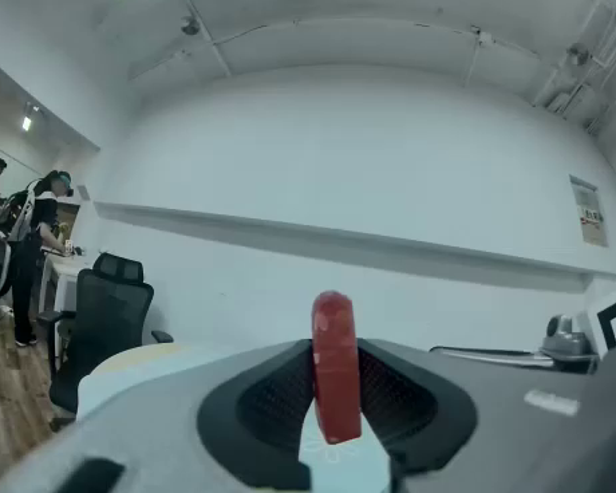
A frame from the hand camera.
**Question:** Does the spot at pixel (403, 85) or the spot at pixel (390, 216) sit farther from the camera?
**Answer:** The spot at pixel (403, 85), it's more distant.

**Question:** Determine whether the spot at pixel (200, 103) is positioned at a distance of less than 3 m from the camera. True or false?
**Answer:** True.

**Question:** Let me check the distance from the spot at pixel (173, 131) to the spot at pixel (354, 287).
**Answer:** It comes to 2.17 m.

